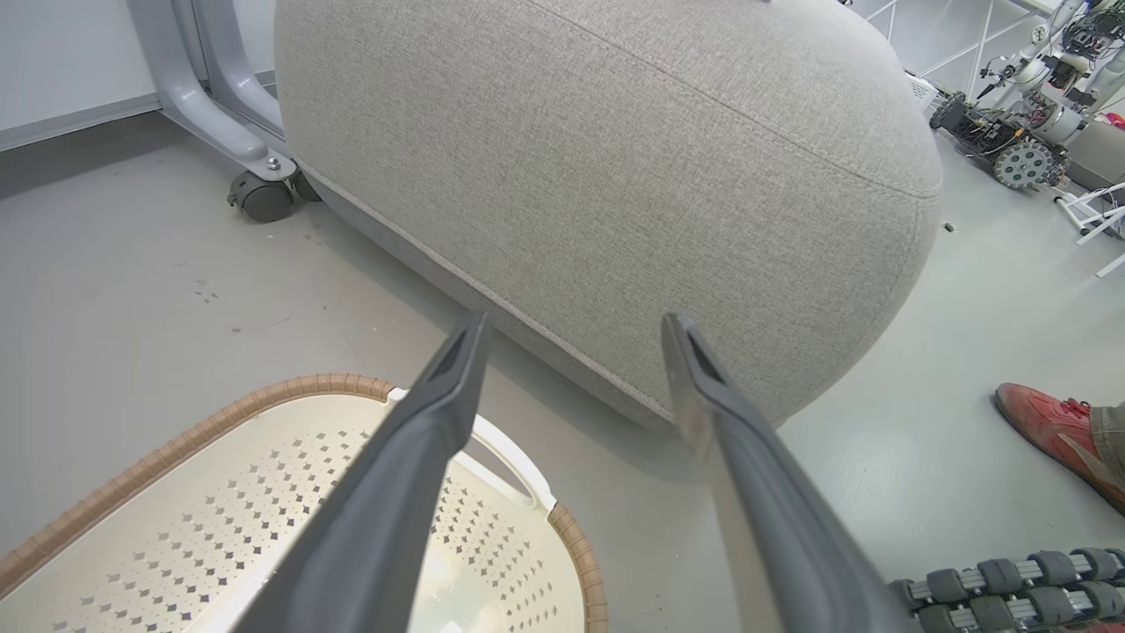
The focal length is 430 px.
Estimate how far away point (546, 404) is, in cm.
46.0
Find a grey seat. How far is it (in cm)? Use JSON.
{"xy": [622, 161], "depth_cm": 26.1}
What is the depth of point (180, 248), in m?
0.45
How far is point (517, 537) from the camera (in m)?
0.27
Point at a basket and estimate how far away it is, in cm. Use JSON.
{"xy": [158, 556], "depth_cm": 21.1}
